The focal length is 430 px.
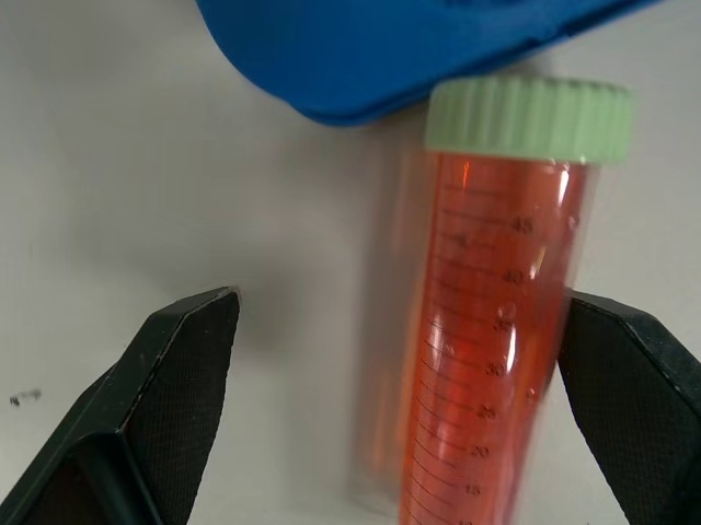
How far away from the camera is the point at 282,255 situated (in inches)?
3.99

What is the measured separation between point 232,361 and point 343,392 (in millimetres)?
29

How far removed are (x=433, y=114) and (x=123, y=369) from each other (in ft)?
0.213

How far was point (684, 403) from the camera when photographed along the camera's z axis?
0.200ft

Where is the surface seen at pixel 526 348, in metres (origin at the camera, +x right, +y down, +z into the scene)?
(0.031, 0.015, 0.078)

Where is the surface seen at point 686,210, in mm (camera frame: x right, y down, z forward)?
(68, -11, 87)

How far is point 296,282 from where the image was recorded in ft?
0.337

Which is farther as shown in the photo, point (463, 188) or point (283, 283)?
point (283, 283)

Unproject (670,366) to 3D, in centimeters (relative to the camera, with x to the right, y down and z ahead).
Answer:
(4.7, 1.5, 6.4)

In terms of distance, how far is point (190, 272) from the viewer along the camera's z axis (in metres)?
0.103

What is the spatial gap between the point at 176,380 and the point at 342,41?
0.063 metres

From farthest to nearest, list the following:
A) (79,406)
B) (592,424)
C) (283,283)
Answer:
(283,283)
(592,424)
(79,406)

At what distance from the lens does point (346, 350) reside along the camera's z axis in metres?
0.108

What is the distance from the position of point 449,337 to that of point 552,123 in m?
0.041

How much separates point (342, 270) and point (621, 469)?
0.214 ft

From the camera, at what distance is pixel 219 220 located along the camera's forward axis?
0.099 metres

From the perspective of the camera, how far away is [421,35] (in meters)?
0.074

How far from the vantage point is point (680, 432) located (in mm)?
61

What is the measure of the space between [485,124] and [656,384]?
47 mm

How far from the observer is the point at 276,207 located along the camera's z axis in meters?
0.098

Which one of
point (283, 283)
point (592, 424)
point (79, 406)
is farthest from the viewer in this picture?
point (283, 283)

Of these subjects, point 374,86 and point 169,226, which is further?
point 169,226

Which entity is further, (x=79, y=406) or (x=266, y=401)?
(x=266, y=401)
